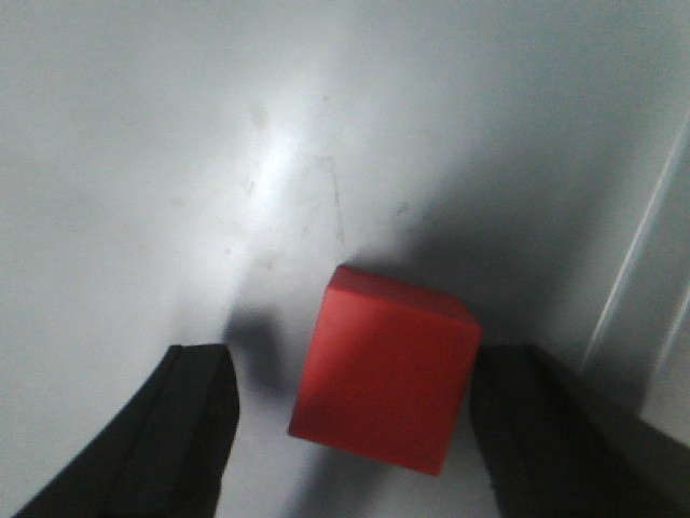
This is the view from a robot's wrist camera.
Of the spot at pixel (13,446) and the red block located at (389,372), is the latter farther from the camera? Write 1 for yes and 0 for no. 0
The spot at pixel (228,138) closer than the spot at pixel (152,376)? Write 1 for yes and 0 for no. 0
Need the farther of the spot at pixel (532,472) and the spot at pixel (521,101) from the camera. The spot at pixel (521,101)
